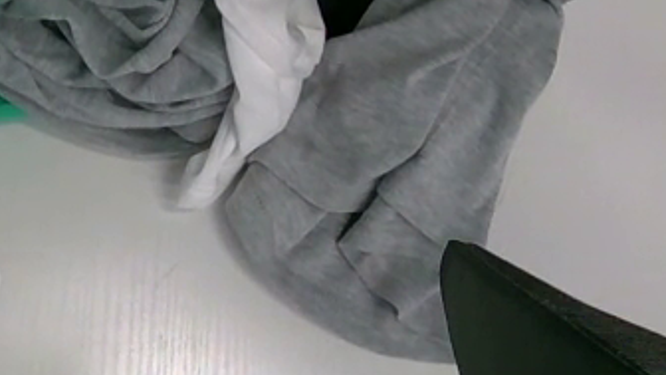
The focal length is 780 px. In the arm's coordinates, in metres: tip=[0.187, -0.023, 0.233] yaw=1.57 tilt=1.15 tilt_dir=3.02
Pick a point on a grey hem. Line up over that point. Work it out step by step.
Grey hem: at (417, 159)
Where the gripper would land: (84, 322)
Offset right in the picture: about 0.159 m
Offset up in the picture: about 0.081 m
Picture right, in the arm's axes = (cos(yaw), sin(yaw)) = (cos(1.57), sin(1.57)) = (0.001, 1.000)
Picture up, in the arm's axes = (-sin(yaw), cos(yaw)) = (-1.000, 0.001)
Move = offset right * picture right + offset up * picture up = 0.159 * (0.001, 1.000) + 0.081 * (-1.000, 0.001) = (-0.081, 0.159) m
Target = tip + move = (0.187, -0.023) + (-0.081, 0.159) = (0.106, 0.136) m
Distance to move = sqrt((-0.081)^2 + 0.159^2) = 0.178 m
Already lined up (within 0.02 m)? 0.178 >= 0.02, so no
